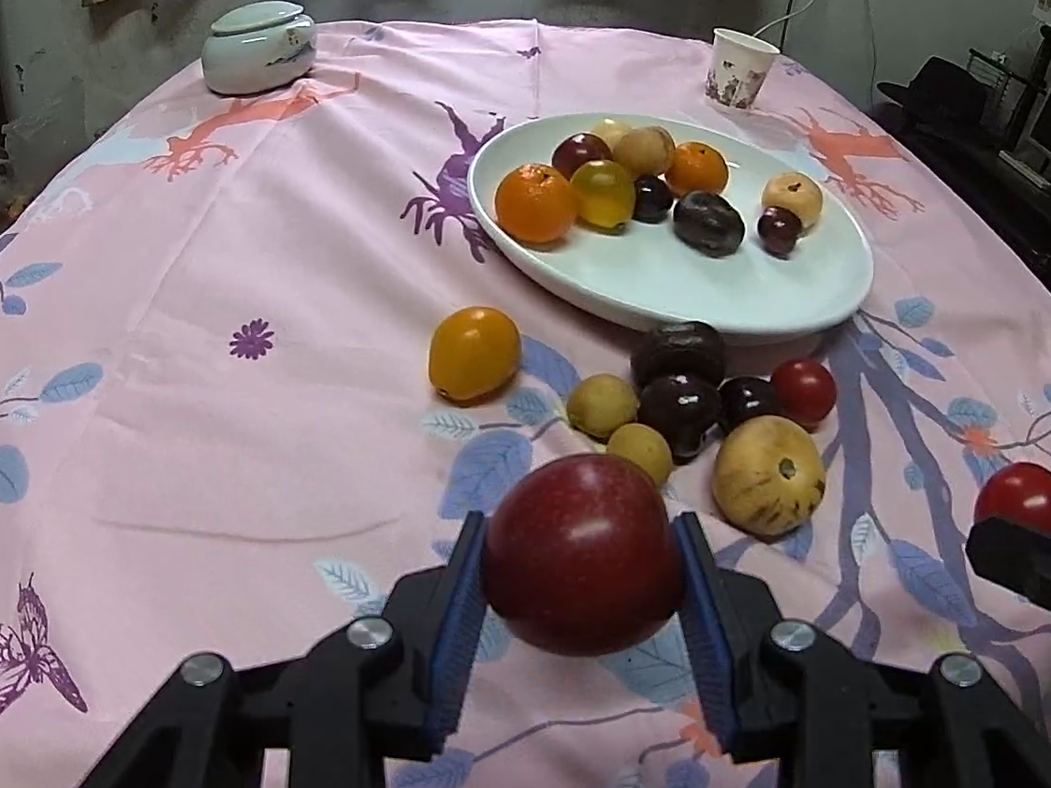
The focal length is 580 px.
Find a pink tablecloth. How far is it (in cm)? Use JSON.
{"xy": [206, 310], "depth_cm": 26.4}
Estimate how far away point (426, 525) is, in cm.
20.3
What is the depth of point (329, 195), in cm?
34.8
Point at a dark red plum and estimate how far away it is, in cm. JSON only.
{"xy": [582, 553], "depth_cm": 9.6}
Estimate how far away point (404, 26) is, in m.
0.65
